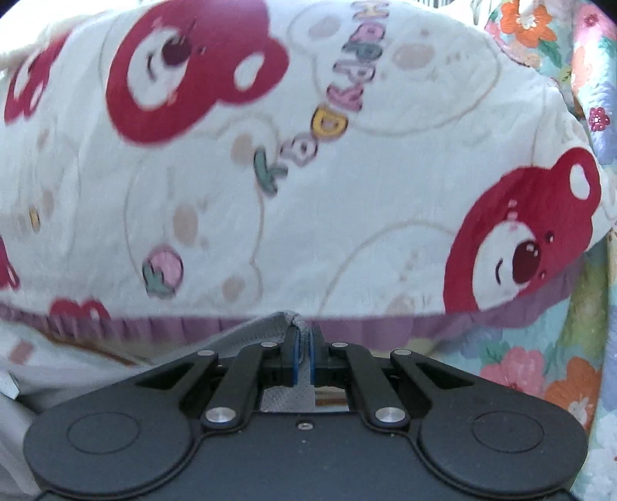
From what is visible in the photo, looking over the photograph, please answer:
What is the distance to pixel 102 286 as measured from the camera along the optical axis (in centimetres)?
35.4

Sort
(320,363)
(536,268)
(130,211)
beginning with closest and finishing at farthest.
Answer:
(320,363)
(536,268)
(130,211)

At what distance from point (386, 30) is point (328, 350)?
1.013ft

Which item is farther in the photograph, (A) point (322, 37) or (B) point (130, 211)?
(B) point (130, 211)

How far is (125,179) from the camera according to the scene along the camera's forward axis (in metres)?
0.287

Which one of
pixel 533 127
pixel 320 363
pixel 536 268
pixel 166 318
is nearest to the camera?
pixel 320 363

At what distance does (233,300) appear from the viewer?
34.0 centimetres

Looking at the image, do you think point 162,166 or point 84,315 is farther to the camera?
point 84,315

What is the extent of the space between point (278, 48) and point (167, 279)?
0.304m

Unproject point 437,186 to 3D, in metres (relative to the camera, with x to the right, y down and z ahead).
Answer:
(0.134, -0.081, 0.259)

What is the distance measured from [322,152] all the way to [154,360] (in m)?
0.415

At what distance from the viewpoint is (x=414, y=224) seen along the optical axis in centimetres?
27.8

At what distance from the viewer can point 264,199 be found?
0.290 meters

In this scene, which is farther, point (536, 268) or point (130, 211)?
point (130, 211)

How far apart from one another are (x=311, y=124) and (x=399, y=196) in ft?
0.372

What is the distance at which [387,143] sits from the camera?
0.256 meters

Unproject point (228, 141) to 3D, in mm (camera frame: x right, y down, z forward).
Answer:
(-79, -130, 270)

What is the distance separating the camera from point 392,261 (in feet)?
0.970

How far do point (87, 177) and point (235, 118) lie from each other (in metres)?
0.220

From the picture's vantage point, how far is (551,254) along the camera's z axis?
23.7 cm

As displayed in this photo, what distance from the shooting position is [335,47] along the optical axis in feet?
0.746

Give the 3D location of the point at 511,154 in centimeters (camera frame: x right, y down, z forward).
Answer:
(21.6, -11.8, 22.6)

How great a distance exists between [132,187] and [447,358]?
472 millimetres
